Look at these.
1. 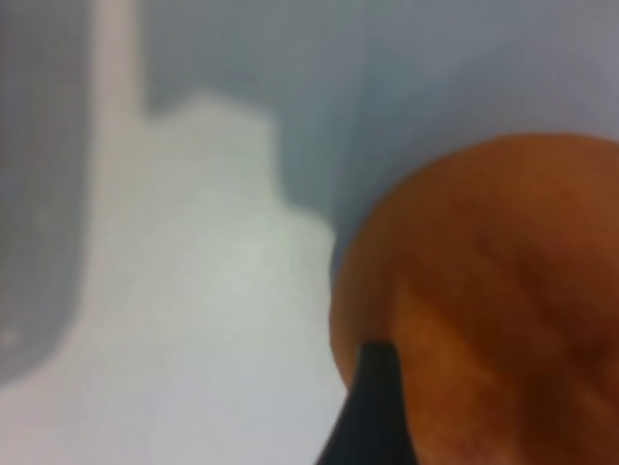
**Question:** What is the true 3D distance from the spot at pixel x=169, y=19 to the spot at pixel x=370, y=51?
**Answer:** 3.4 centimeters

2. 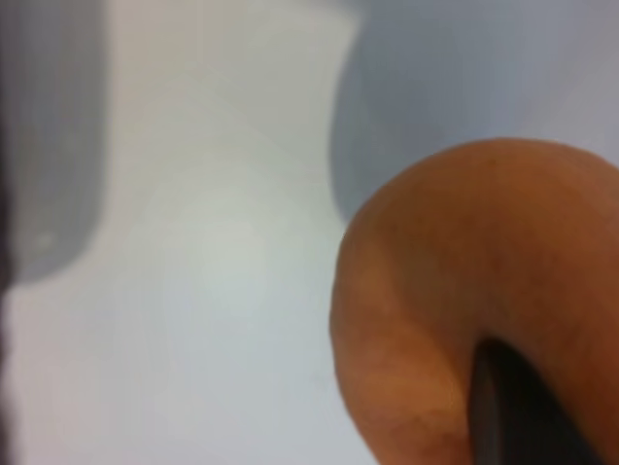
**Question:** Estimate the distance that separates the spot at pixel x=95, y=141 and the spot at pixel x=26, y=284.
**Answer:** 4.3 centimeters

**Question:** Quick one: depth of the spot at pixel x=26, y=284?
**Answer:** 12.8 centimeters

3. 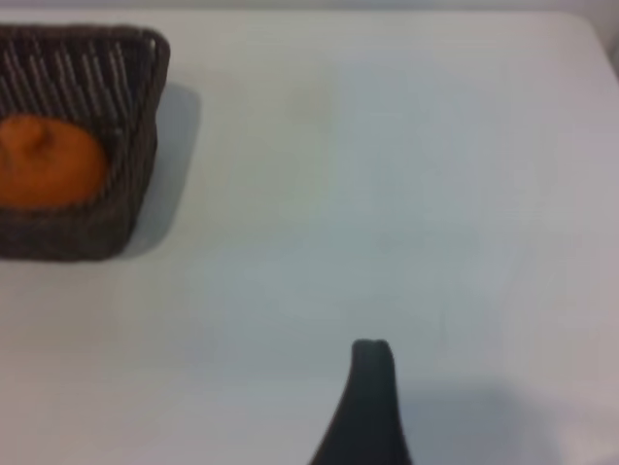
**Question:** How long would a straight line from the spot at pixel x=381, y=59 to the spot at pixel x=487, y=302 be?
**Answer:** 30.8 centimeters

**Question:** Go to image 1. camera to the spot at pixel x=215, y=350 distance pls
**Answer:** 10.3 centimeters

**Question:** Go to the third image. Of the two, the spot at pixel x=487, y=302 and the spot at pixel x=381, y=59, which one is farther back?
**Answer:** the spot at pixel x=381, y=59

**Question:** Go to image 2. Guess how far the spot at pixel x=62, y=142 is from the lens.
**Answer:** 11.4 centimeters

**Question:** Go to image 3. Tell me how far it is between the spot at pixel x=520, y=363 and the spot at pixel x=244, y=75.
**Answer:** 38.7 centimeters

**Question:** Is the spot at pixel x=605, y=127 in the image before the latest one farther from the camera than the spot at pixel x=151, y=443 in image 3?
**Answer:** no

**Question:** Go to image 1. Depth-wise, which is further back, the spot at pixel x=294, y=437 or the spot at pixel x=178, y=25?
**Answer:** the spot at pixel x=294, y=437

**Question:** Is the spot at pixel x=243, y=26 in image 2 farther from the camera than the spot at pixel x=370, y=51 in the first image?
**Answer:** yes

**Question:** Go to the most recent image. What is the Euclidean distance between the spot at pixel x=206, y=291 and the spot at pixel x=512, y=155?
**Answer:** 28.1 centimeters

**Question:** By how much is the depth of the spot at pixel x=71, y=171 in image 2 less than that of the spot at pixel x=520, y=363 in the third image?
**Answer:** 21.4 centimeters

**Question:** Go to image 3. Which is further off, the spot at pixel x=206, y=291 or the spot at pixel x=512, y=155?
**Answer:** the spot at pixel x=512, y=155

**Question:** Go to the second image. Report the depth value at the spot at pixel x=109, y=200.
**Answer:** 12.1 centimeters

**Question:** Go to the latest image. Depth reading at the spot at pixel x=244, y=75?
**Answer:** 53.6 centimeters

